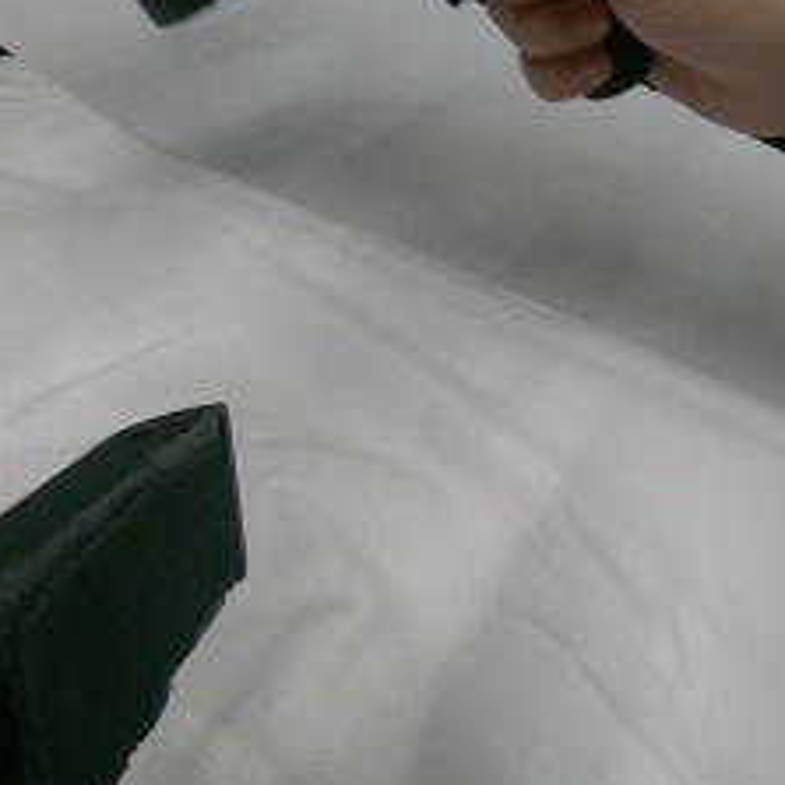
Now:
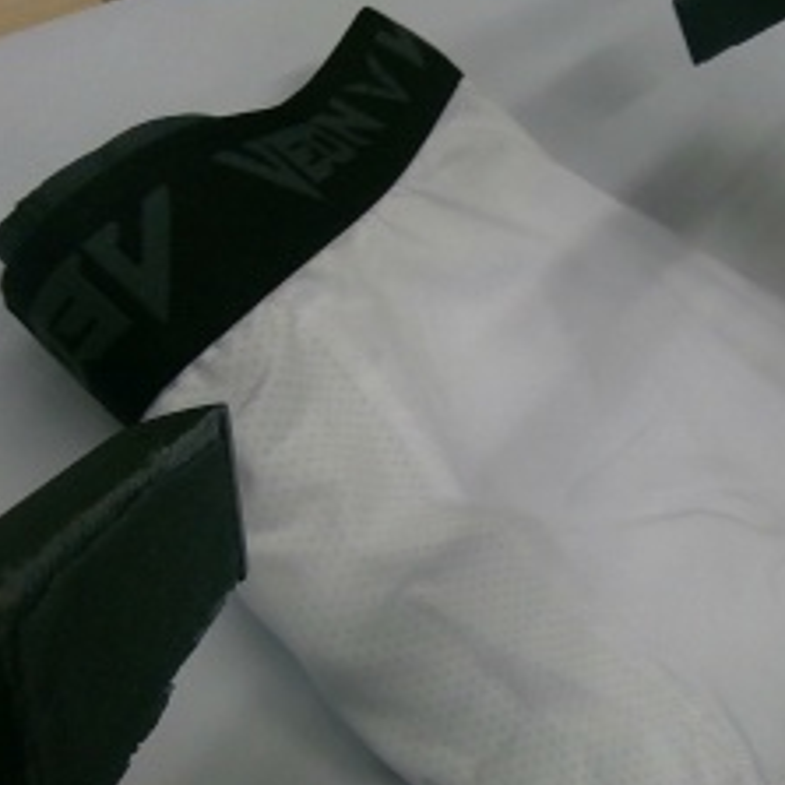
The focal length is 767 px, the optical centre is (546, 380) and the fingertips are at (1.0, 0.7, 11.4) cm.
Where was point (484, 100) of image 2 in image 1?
[30, 74]
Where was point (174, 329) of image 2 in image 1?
out of view
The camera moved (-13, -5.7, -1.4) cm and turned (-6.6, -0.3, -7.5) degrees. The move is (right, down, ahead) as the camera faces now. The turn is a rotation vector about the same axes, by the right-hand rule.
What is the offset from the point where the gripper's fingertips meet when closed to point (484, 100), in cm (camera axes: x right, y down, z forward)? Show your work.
In image 1: (30, 74)
Lens distortion: small
Corrected for the turn = (30, 74) rotated by (6.6, 0.3, 7.5) degrees = (58, -102)
Shift in x = 58 - 484 = -426 px
Pixels from centre = 58 - 546 = -488 px
Depth = (focal length * move right - pixels from centre * move ahead) / shift = (767 * (-13) - (-488) * (-1.4)) / (-426) = (-9971 - 683.2) / (-426) = -10654.2 / (-426) = 25.0 cm
Right of the camera = (x - centre x) * depth / focal length = (484 - 546) * 25.0 / 767 = -2.0 cm
Down from the camera = (y - centre y) * depth / focal length = (100 - 380) * 25.0 / 767 = -9.1 cm
From the fingertips = (right, down, depth) - fingertips = (-2.0, -9.1, 25.0) - (1.0, 0.7, 11.4) = (-3.0, -9.8, 13.6) cm
If I closed now, would that point be between the fingertips? no
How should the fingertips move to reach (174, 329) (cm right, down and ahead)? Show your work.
In image 1: out of view, so can't triangulate
Depth by eye: about 14.1 cm
Right of the camera = (x - centre x) * depth / focal length = (174 - 546) * 14.1 / 767 = -6.8 cm
Down from the camera = (y - centre y) * depth / focal length = (329 - 380) * 14.1 / 767 = -0.9 cm
From the fingertips = (right, down, depth) - fingertips = (-6.8, -0.9, 14.1) - (1.0, 0.7, 11.4) = (-7.8, -1.6, 2.7) cm
If I closed now, would that point be between the fingertips? no
